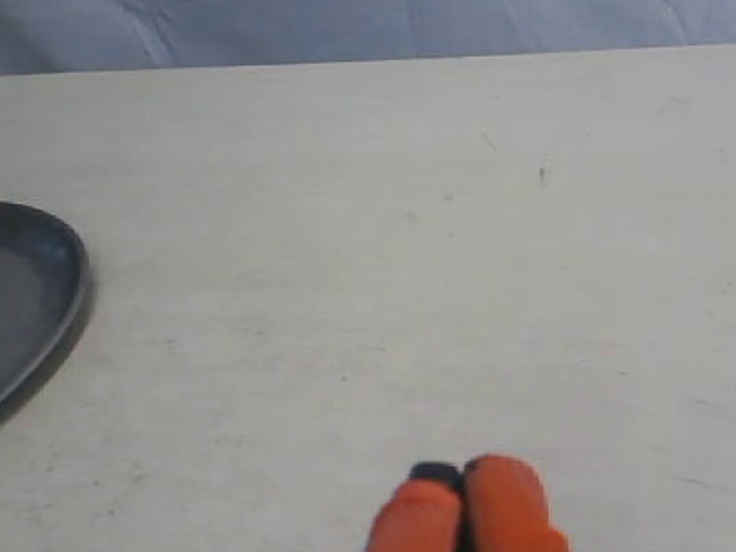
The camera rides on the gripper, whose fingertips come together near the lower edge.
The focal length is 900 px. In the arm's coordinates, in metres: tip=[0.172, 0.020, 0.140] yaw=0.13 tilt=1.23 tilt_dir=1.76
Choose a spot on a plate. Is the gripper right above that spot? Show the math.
Plate: pixel (59, 301)
Spot straight below the gripper: below the picture
Gap right in the picture: about -0.230 m
Gap up in the picture: about 0.277 m
Picture right, in the arm's axes = (cos(yaw), sin(yaw)) = (cos(0.13), sin(0.13)) = (0.992, 0.130)
Picture up, in the arm's axes = (-sin(yaw), cos(yaw)) = (-0.130, 0.992)
Move = gap right * picture right + gap up * picture up = -0.230 * (0.992, 0.130) + 0.277 * (-0.130, 0.992) = (-0.264, 0.245) m
New position = tip + move = (0.172, 0.020) + (-0.264, 0.245) = (-0.092, 0.265) m
Length of the move = sqrt((-0.264)^2 + 0.245^2) = 0.360 m
Lined up (within 0.02 m)? 0.360 >= 0.02, so no
